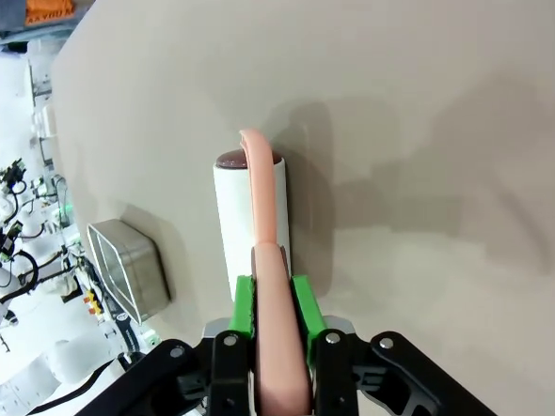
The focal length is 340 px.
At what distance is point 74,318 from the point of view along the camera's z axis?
3534 millimetres

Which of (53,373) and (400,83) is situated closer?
(400,83)

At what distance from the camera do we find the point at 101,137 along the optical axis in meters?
0.503

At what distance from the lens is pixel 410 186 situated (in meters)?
0.165

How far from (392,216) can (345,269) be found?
0.053m

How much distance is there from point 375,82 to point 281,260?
10.3cm

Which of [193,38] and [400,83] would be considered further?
[193,38]

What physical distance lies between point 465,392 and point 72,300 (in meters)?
4.530

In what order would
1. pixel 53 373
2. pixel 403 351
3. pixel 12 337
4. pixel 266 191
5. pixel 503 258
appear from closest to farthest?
pixel 403 351
pixel 503 258
pixel 266 191
pixel 53 373
pixel 12 337

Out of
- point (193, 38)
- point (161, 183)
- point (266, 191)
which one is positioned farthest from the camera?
point (161, 183)

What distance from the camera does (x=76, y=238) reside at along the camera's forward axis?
5.877 feet

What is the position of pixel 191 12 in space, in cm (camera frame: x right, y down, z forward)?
(-7.3, -16.6, 24.9)

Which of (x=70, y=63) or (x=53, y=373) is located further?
(x=53, y=373)

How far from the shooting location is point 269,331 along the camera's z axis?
121 millimetres

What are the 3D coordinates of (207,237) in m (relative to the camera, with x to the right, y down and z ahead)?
(-0.068, 0.028, 0.326)

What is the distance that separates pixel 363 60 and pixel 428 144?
54 millimetres

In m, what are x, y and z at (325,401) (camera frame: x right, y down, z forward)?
(0.013, 0.053, 0.082)

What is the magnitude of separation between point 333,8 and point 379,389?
0.183 meters

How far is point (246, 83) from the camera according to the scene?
0.227 metres

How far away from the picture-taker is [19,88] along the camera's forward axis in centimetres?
350.2

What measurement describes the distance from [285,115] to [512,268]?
15.8 cm

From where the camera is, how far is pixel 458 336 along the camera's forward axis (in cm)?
16.4

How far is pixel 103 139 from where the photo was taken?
0.497 m
